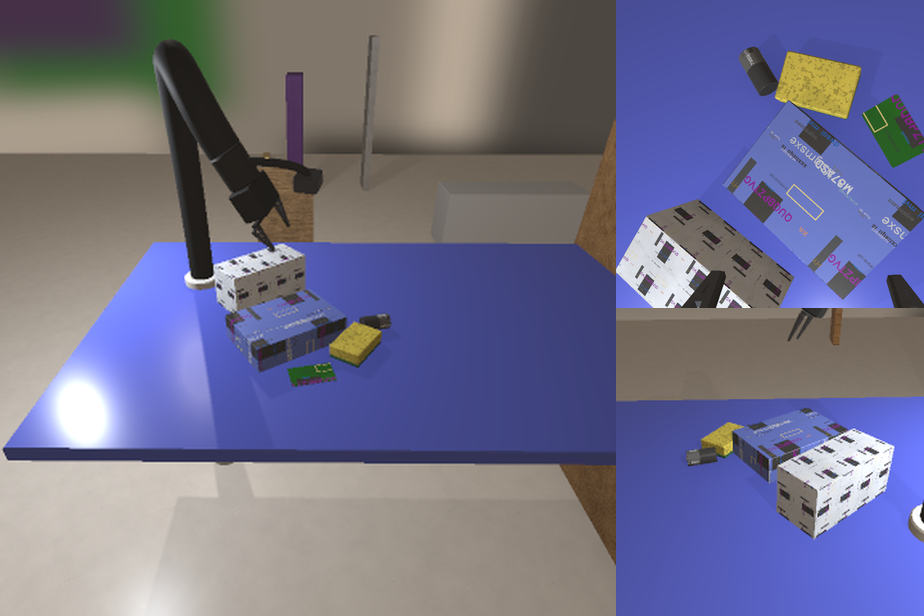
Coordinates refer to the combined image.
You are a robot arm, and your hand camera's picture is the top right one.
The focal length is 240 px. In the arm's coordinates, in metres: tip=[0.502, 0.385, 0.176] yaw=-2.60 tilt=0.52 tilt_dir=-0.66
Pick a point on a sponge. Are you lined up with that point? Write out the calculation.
Sponge: at (818, 84)
Going straight down, the gripper lands at: (837, 194)
Error right in the picture ~ -0.030 m
Error up in the picture ~ 0.140 m
Picture right, in the arm's axes = (cos(yaw), sin(yaw)) = (cos(-2.60), sin(-2.60)) = (-0.857, -0.516)
Picture up, in the arm's axes = (-sin(yaw), cos(yaw)) = (0.516, -0.857)
Move = error right * picture right + error up * picture up = -0.030 * (-0.857, -0.516) + 0.140 * (0.516, -0.857) = (0.098, -0.105) m
Target = tip + move = (0.502, 0.385) + (0.098, -0.105) = (0.600, 0.280) m
Distance to move = sqrt(0.098**2 + (-0.105)**2) = 0.144 m
Lined up (within 0.02 m)? 0.144 >= 0.02, so no
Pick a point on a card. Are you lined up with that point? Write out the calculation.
Card: at (895, 131)
Going straight down, the gripper lands at: (837, 194)
Error right in the picture ~ 0.072 m
Error up in the picture ~ 0.081 m
Picture right, in the arm's axes = (cos(yaw), sin(yaw)) = (cos(-2.60), sin(-2.60)) = (-0.857, -0.516)
Picture up, in the arm's axes = (-sin(yaw), cos(yaw)) = (0.516, -0.857)
Move = error right * picture right + error up * picture up = 0.072 * (-0.857, -0.516) + 0.081 * (0.516, -0.857) = (-0.020, -0.107) m
Target = tip + move = (0.502, 0.385) + (-0.020, -0.107) = (0.482, 0.278) m
Distance to move = sqrt((-0.020)**2 + (-0.107)**2) = 0.109 m
Lined up (within 0.02 m)? 0.109 >= 0.02, so no
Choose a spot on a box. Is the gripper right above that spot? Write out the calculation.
Box: at (822, 199)
Going straight down, the gripper lands at: (837, 194)
Error right in the picture ~ -0.018 m
Error up in the picture ~ -0.007 m
Picture right, in the arm's axes = (cos(yaw), sin(yaw)) = (cos(-2.60), sin(-2.60)) = (-0.857, -0.516)
Picture up, in the arm's axes = (-sin(yaw), cos(yaw)) = (0.516, -0.857)
Move = error right * picture right + error up * picture up = -0.018 * (-0.857, -0.516) + (-0.007) * (0.516, -0.857) = (0.012, 0.015) m
Target = tip + move = (0.502, 0.385) + (0.012, 0.015) = (0.514, 0.400) m
Distance to move = sqrt(0.012**2 + 0.015**2) = 0.019 m
Lined up (within 0.02 m)? 0.019 < 0.02, so yes
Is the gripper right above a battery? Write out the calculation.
Battery: at (758, 71)
Going straight down, the gripper lands at: (837, 194)
Error right in the picture ~ -0.114 m
Error up in the picture ~ 0.160 m
Picture right, in the arm's axes = (cos(yaw), sin(yaw)) = (cos(-2.60), sin(-2.60)) = (-0.857, -0.516)
Picture up, in the arm's axes = (-sin(yaw), cos(yaw)) = (0.516, -0.857)
Move = error right * picture right + error up * picture up = -0.114 * (-0.857, -0.516) + 0.160 * (0.516, -0.857) = (0.180, -0.078) m
Target = tip + move = (0.502, 0.385) + (0.180, -0.078) = (0.682, 0.307) m
Distance to move = sqrt(0.180**2 + (-0.078)**2) = 0.196 m
Lined up (within 0.02 m)? 0.196 >= 0.02, so no
